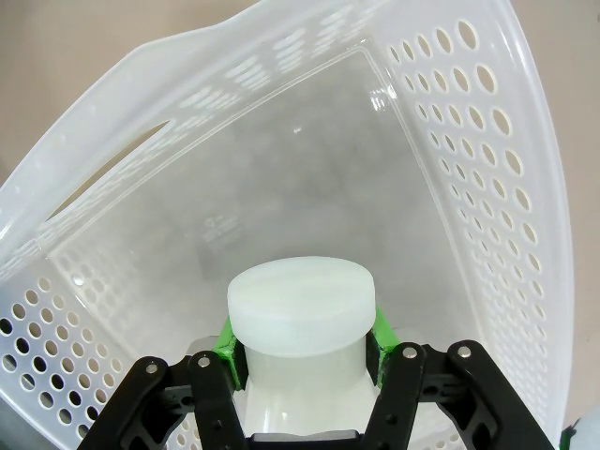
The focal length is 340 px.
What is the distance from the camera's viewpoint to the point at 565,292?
0.082m

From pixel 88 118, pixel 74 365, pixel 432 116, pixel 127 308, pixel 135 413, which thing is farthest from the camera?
pixel 127 308

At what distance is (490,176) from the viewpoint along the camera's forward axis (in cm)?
9.8

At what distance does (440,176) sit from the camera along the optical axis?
0.140 m

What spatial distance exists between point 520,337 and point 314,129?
0.449ft

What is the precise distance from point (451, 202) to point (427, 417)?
0.165m

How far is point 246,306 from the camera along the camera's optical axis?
0.119 metres

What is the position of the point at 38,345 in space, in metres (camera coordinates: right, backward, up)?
(-0.124, -0.120, -0.053)

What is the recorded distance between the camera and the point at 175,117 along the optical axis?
7.9 centimetres

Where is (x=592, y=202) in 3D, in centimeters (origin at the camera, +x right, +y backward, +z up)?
(18.3, -15.5, 1.9)

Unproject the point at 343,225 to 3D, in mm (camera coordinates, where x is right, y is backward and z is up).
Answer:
(19, -150, 3)

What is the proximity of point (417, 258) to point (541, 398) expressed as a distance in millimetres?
109

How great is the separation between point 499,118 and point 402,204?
0.247 ft

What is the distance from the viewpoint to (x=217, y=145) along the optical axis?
0.432 ft

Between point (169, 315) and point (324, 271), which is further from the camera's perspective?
point (169, 315)

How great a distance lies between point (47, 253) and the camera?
144mm

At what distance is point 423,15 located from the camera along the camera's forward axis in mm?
75

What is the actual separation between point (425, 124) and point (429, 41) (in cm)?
4.6

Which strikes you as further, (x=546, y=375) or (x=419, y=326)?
(x=419, y=326)

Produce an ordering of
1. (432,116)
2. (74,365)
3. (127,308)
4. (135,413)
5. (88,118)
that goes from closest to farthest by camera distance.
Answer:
(88,118) → (135,413) → (432,116) → (74,365) → (127,308)

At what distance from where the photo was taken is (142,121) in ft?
0.207

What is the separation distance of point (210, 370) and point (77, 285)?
0.107m

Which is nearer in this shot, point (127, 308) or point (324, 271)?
point (324, 271)
